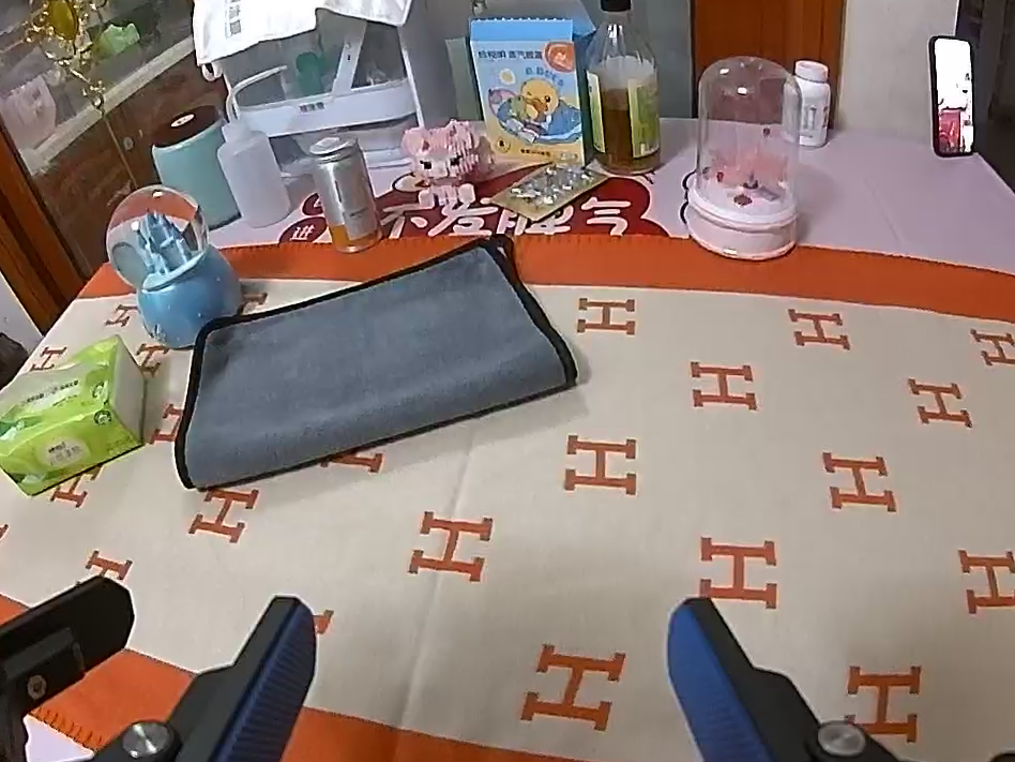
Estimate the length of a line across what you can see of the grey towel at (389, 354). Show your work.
Physical size: about 29.4 cm
Opposite edges: (183, 417), (540, 309)
Apparent size = sqrt((540 - 183)^2 + (417 - 309)^2) = 373 px
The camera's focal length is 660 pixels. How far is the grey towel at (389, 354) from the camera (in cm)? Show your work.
Depth = focal length * physical size / apparent size = 660 * 29.4 / 373 = 52.0 cm
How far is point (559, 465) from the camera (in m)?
0.425
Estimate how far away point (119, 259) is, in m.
0.507
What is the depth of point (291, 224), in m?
0.698
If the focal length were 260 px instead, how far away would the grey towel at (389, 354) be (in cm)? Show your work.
Depth = focal length * physical size / apparent size = 260 * 29.4 / 373 = 20.5 cm
